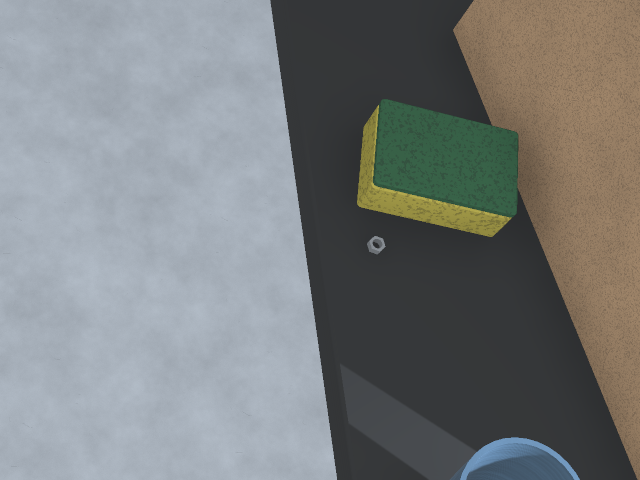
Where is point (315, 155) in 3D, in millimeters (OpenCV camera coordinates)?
(-3, -55, 781)

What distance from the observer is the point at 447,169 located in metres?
0.761

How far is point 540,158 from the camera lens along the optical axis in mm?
788

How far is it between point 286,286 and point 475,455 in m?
1.056

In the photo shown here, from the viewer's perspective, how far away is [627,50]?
2.261ft

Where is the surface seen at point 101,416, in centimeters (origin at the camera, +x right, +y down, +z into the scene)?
(-27.5, 22.2, 151.3)

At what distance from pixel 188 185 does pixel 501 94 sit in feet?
3.020

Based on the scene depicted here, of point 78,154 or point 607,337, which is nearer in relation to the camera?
point 607,337

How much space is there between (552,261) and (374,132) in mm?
148

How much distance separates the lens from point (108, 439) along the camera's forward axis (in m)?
1.504

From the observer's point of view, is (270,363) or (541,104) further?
(270,363)

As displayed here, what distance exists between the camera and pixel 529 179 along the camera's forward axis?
804mm

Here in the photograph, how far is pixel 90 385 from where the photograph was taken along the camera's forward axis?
152.5 centimetres

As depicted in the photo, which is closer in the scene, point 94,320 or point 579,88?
point 579,88

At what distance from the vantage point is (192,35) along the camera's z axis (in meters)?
1.788

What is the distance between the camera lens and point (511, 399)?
750mm

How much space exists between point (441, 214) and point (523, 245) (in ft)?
0.222

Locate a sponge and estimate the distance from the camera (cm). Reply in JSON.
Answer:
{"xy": [438, 168], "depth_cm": 75.9}
